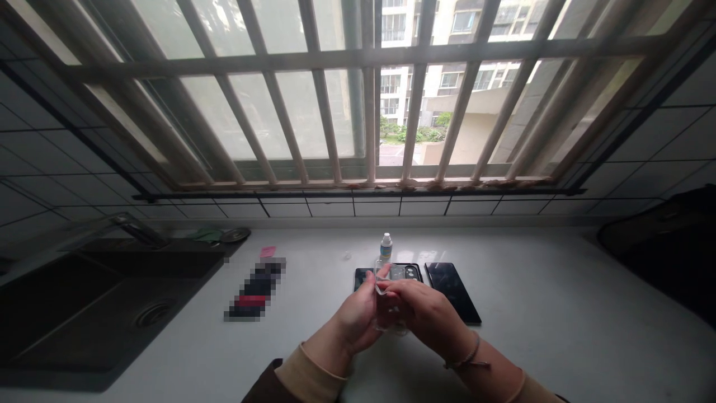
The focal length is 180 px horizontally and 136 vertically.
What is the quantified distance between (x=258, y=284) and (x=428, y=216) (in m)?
0.54

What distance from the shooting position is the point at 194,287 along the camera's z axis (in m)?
0.46

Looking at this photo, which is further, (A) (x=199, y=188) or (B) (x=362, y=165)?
(A) (x=199, y=188)

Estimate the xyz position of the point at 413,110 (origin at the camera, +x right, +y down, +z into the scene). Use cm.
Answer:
(11.4, -27.6, 40.2)

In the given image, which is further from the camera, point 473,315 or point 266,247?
point 266,247

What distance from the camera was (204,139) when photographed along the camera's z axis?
1.537 feet

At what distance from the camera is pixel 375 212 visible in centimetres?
60.2

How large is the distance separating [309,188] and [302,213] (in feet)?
0.45

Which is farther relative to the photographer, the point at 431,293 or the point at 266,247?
the point at 266,247

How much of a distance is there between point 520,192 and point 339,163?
0.55 metres

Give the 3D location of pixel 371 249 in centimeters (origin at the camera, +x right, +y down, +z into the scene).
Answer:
(2.6, 19.0, 54.6)

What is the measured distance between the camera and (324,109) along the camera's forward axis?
0.40m

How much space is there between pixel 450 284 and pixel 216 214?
0.78 metres

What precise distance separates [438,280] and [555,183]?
49.2 cm

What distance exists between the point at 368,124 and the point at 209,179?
20.78 inches

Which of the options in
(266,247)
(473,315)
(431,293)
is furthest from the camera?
(266,247)

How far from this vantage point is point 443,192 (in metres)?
0.54

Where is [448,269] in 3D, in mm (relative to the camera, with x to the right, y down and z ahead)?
(218, 230, 458)

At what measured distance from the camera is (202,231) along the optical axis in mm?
610

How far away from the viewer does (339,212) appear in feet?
1.99

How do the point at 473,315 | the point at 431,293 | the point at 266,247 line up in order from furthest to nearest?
the point at 266,247 > the point at 473,315 > the point at 431,293

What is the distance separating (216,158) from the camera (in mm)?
510

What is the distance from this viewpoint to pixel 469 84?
36.2 centimetres
